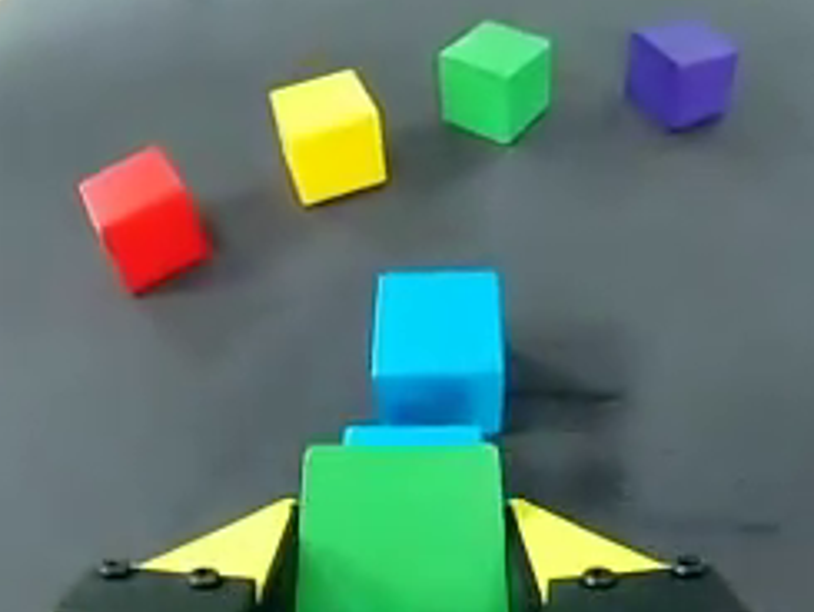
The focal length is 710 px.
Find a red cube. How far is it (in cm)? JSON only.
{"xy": [144, 214], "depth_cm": 20.0}
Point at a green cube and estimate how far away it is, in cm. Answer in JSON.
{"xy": [496, 71], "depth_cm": 23.7}
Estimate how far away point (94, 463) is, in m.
0.174
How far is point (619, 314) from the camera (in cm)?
19.9
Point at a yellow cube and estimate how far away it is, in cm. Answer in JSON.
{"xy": [327, 121], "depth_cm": 22.3}
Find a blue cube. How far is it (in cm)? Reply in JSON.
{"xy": [440, 347], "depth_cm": 16.0}
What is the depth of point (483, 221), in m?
0.229
